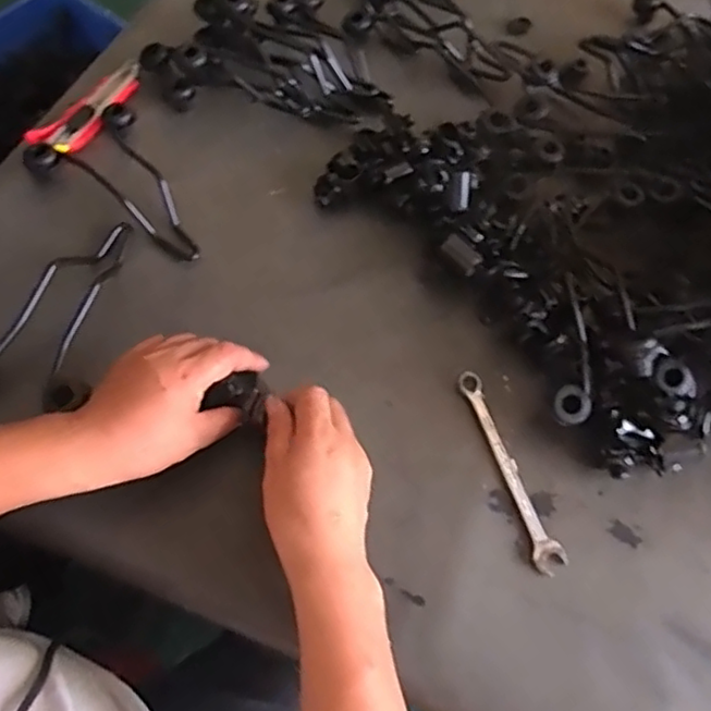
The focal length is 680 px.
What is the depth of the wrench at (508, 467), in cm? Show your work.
Opposite edges: (458, 378), (553, 573)
True size parallel to the image plane ~ 17.5 cm
Size in the image = sqrt((553 - 458)**2 + (573 - 378)**2) = 217 px
Distance from the camera = focal length * true size / size in the image = 680 * 17.5 / 217 = 54.8 cm
